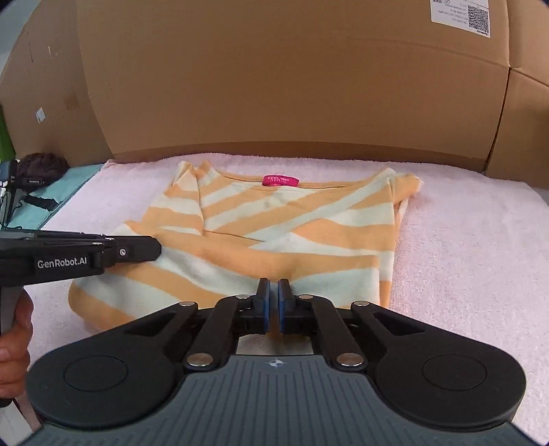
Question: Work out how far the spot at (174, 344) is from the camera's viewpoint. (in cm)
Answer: 6.5 cm.

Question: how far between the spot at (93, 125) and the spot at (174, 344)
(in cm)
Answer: 61.3 cm.

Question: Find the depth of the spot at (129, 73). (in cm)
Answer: 30.2 cm.

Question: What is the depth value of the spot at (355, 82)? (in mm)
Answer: 253 mm.

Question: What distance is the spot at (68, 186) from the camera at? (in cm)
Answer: 49.5 cm.

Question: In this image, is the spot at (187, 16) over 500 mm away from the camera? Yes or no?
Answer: No.

